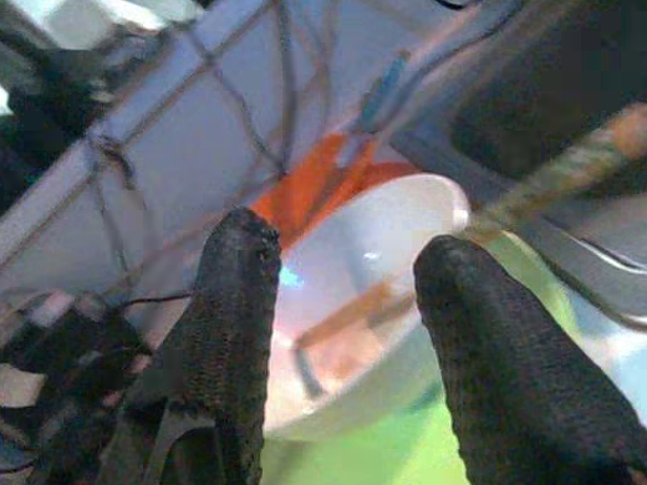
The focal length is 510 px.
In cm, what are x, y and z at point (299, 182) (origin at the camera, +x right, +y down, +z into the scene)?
(-2.5, -5.9, 50.0)

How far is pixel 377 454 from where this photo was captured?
24.7 centimetres

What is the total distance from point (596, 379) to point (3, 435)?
2.241ft

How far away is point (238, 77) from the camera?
0.550 meters

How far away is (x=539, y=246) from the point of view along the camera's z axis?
10.97 inches

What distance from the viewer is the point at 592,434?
5.7 centimetres

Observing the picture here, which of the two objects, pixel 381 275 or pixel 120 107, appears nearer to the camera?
pixel 381 275

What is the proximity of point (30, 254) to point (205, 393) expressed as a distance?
649 mm

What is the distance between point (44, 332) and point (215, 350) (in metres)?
0.583

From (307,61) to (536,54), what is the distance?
0.785ft

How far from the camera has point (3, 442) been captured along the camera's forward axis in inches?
22.54

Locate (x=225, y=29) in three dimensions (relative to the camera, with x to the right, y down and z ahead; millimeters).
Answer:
(-106, -229, 528)

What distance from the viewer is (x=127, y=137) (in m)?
0.556

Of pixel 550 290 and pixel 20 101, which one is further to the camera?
pixel 20 101

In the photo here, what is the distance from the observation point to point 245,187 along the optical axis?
23.54 inches

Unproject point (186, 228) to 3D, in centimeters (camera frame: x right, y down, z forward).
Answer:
(-17.1, -1.7, 61.1)

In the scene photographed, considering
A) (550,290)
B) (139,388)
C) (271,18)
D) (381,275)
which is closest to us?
(139,388)

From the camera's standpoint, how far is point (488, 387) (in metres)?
0.070

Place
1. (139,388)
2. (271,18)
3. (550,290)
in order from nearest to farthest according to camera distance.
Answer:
(139,388), (550,290), (271,18)

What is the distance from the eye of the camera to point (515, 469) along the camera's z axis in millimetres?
64

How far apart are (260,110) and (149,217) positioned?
0.617 ft

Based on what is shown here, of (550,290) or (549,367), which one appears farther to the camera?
(550,290)

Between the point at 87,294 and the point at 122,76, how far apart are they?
0.878 feet
